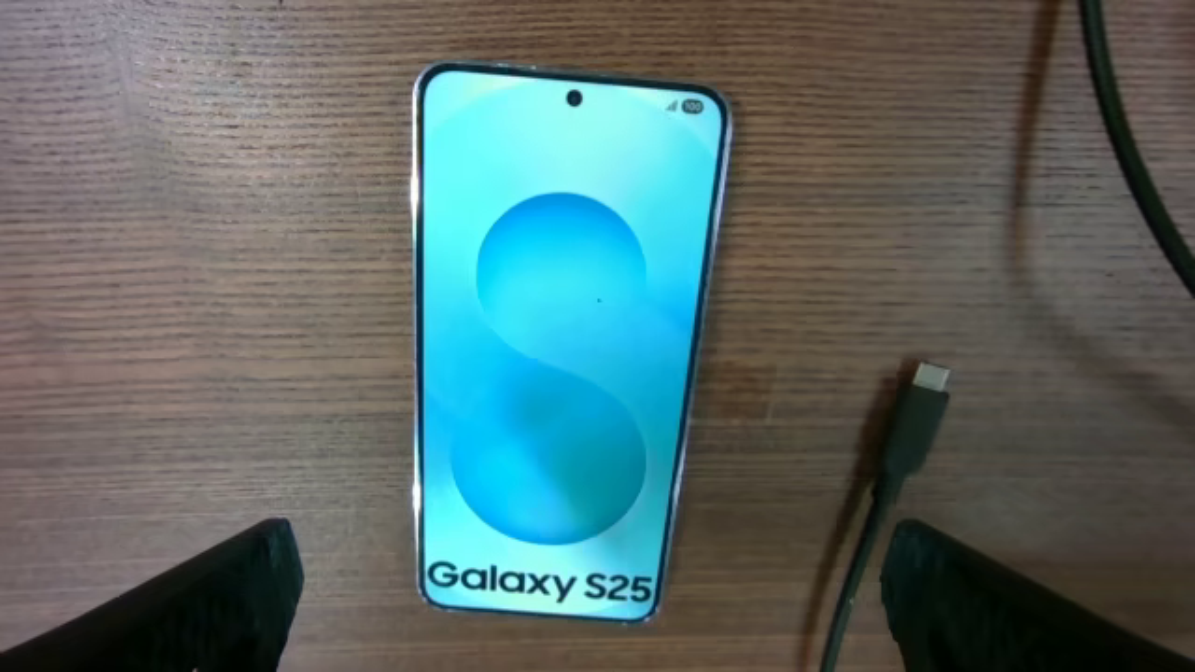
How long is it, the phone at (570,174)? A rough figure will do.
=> Estimated 14cm.
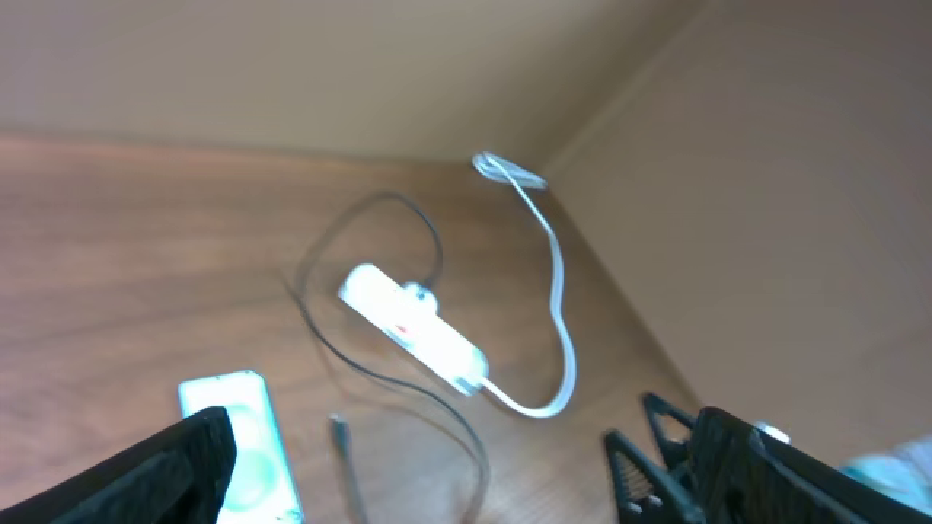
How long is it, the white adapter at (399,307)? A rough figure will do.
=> Estimated 21cm.
